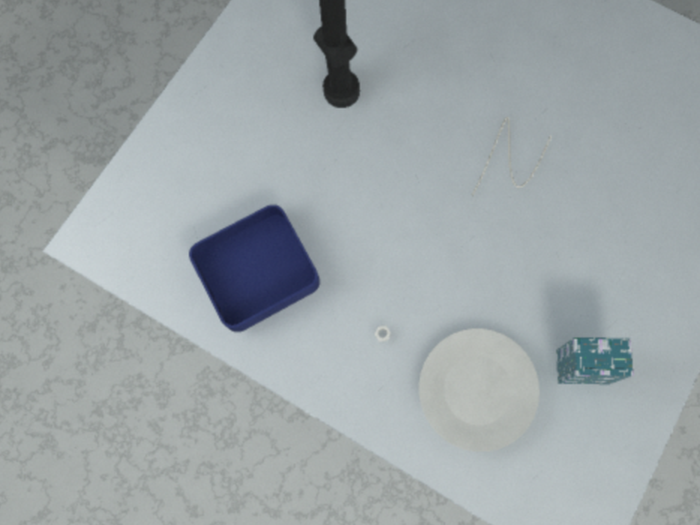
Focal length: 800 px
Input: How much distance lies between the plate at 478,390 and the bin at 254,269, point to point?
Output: 1.6 feet.
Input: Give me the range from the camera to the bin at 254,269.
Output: 5.0 feet.
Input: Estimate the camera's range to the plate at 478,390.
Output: 4.7 feet.
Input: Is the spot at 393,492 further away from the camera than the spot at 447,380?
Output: Yes.
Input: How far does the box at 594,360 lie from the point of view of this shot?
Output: 4.3 feet.
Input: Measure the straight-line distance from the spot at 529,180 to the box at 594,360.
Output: 1.3 feet.
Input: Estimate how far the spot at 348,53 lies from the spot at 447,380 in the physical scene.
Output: 2.0 feet.
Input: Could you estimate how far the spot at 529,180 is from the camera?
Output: 5.1 feet.
